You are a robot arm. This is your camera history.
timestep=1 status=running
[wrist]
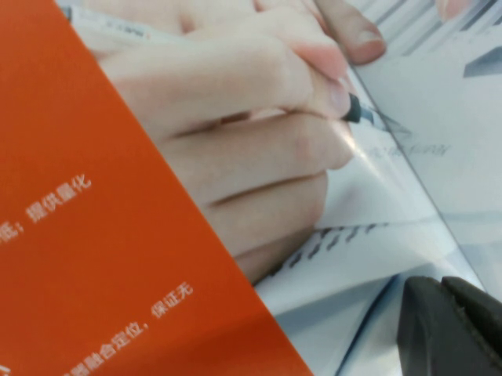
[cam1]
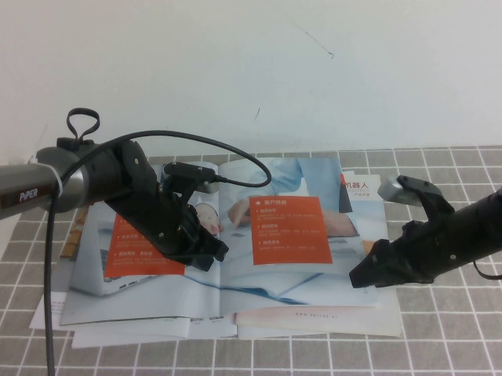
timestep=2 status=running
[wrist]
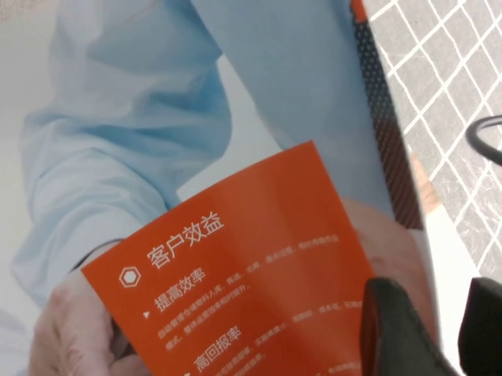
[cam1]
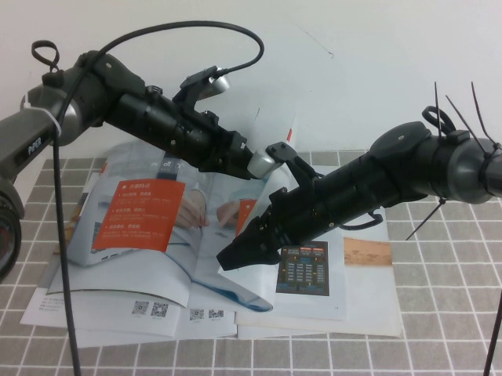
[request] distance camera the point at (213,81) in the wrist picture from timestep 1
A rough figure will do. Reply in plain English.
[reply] About 0.08 m from the camera.
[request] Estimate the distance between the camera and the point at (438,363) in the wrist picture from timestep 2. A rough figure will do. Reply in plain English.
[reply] Somewhere near 0.07 m.
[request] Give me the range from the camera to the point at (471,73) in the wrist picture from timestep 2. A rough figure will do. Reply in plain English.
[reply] Roughly 0.40 m.
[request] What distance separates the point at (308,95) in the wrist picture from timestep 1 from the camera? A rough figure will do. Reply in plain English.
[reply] I'd say 0.10 m.
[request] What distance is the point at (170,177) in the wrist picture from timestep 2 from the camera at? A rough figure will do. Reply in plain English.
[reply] About 0.21 m.
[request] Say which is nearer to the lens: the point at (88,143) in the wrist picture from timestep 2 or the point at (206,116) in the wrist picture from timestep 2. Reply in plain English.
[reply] Pretty sure it's the point at (88,143) in the wrist picture from timestep 2.
